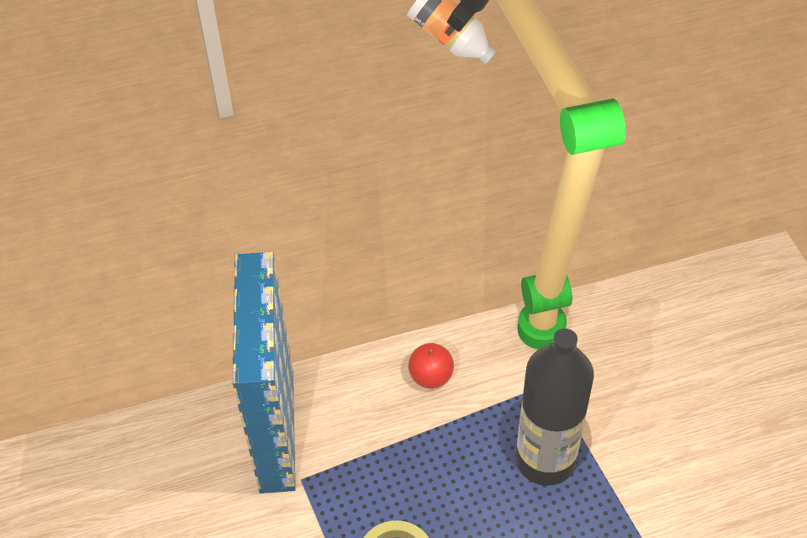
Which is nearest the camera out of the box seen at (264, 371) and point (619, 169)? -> The box seen at (264, 371).
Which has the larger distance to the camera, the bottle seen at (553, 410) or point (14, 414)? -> Point (14, 414).
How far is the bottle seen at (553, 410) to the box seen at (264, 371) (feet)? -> 1.2 feet.
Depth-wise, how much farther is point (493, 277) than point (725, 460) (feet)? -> 4.2 feet.
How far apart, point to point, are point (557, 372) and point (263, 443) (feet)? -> 1.3 feet.
